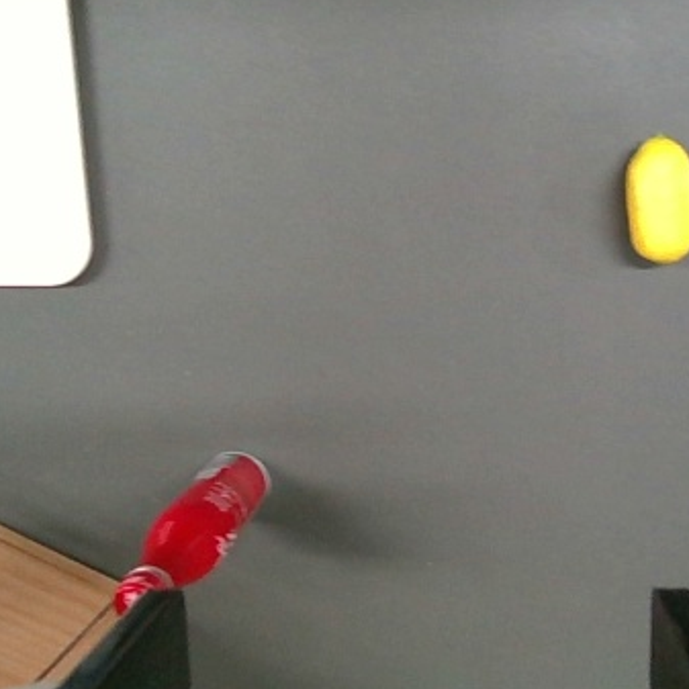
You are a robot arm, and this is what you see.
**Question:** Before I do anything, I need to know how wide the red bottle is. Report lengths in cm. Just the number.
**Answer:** 5.0

